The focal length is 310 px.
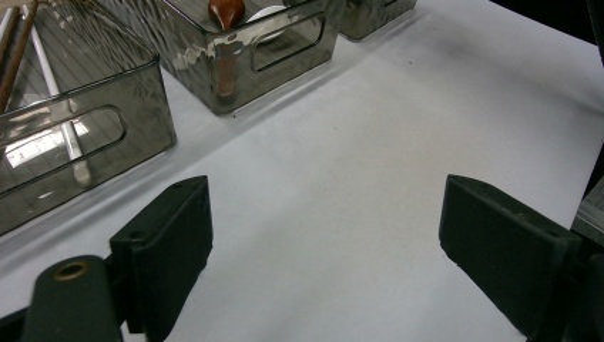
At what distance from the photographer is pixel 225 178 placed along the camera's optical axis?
230mm

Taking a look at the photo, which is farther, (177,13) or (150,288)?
(177,13)

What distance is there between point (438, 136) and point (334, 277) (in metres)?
0.17

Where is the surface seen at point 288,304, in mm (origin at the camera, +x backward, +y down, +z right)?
(-185, 80, -8)

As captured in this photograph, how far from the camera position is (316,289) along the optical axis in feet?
0.63

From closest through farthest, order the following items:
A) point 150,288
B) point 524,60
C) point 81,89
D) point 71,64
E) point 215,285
1. point 150,288
2. point 81,89
3. point 215,285
4. point 71,64
5. point 524,60

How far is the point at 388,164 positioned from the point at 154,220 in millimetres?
216

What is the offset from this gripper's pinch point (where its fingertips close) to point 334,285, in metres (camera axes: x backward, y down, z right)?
(-0.081, 0.065, 0.011)

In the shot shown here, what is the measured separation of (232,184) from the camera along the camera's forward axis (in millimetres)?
227

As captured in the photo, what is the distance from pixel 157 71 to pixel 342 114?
0.528 ft

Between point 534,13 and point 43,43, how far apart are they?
2.206 feet

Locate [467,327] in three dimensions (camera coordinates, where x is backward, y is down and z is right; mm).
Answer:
(-191, 97, 103)

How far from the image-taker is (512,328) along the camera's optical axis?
194 mm

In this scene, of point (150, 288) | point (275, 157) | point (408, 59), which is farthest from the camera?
point (408, 59)

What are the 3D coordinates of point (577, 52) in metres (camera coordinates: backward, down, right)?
(-0.422, -0.164, 0.379)

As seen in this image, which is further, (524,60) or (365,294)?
(524,60)

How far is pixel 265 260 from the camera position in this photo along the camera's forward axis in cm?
19.9

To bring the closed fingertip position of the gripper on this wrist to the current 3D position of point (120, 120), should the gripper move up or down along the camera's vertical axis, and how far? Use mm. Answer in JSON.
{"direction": "up", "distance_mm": 39}

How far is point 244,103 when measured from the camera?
0.27 meters

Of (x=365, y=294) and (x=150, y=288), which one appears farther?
(x=365, y=294)

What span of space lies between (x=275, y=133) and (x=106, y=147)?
0.405 ft

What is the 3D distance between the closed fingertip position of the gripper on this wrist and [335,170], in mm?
136

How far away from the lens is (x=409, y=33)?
0.39 metres

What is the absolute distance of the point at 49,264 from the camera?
179mm

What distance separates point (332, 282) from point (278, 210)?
0.06 m

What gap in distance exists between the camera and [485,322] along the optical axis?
194 millimetres

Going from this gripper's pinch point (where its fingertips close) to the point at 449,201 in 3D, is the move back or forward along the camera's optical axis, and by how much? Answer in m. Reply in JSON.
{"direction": "back", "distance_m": 0.022}
